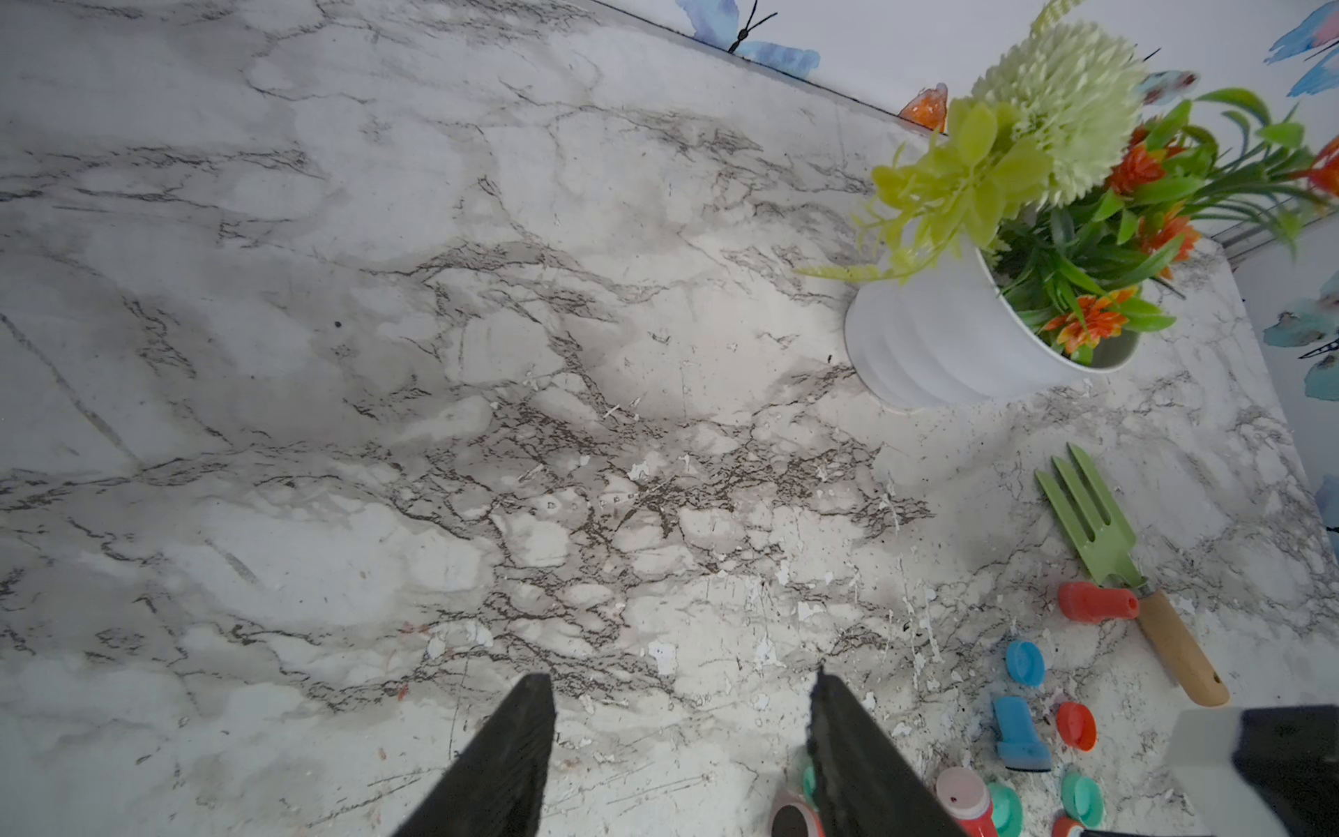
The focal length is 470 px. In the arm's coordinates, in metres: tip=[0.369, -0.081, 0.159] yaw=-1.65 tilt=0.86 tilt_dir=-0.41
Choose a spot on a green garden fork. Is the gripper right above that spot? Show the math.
Green garden fork: at (1099, 530)
Spot straight below the gripper: (569, 638)
Offset right in the image ≈ 0.404 m
Offset up in the image ≈ 0.063 m
Image right, in the arm's axes = (cos(yaw), sin(yaw)) = (cos(-1.65), sin(-1.65)) = (-0.079, -0.997)
Image up, in the arm's axes = (-sin(yaw), cos(yaw)) = (0.997, -0.079)
Move = offset right × image right + offset up × image up = 0.404 × (-0.079, -0.997) + 0.063 × (0.997, -0.079) = (0.031, -0.408) m
Goal = tip + move = (0.369, -0.081) + (0.031, -0.408) = (0.400, -0.489) m
Length of the move = √(0.031² + (-0.408)²) = 0.409 m
Lined up (within 0.02 m)? 0.409 ≥ 0.02, so no
